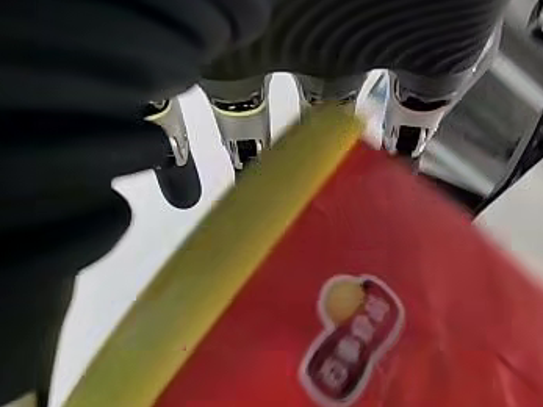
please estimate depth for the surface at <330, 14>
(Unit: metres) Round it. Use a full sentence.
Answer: The surface at <330, 14> is at a depth of 0.08 meters.
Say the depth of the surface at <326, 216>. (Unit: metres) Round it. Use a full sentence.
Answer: Relative to the camera, the surface at <326, 216> sits at a depth of 0.10 meters.
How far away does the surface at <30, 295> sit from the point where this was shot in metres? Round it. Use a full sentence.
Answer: The image puts the surface at <30, 295> at a depth of 0.06 meters.
